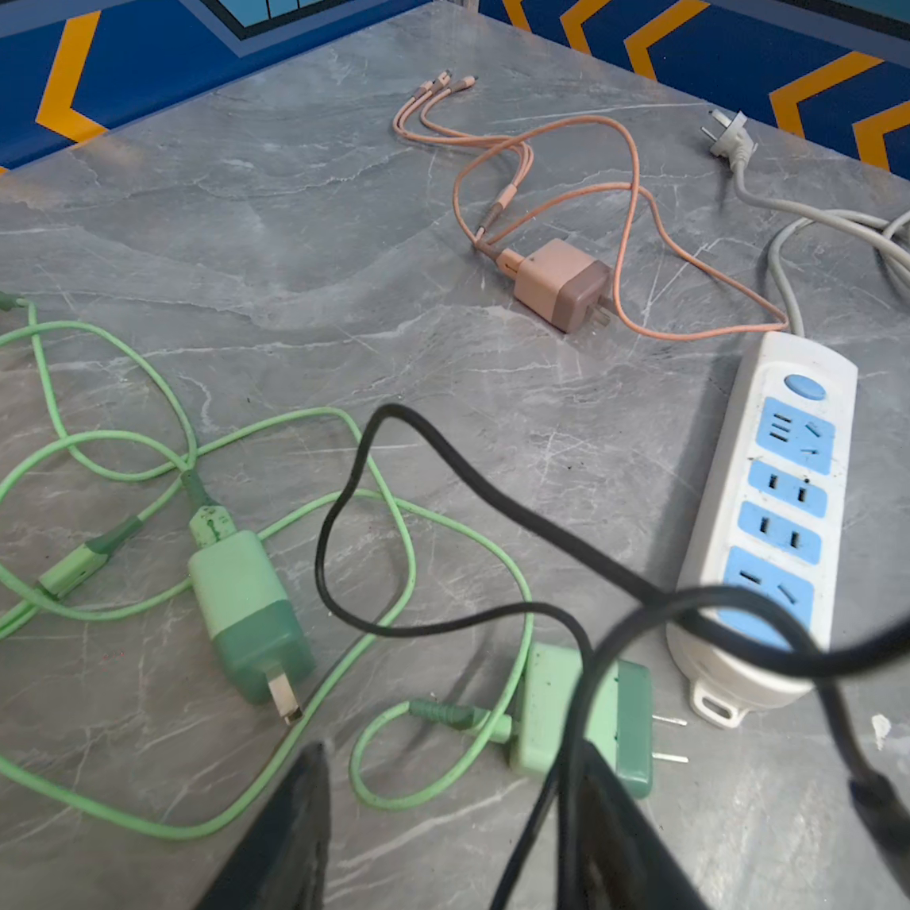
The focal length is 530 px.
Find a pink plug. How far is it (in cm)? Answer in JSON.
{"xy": [555, 286], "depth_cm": 30.9}
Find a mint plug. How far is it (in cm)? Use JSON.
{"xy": [544, 701], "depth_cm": 18.6}
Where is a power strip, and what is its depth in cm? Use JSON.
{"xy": [771, 528], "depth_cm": 22.7}
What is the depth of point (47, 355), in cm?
28.5
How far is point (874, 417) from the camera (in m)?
0.308
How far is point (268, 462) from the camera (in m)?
0.260
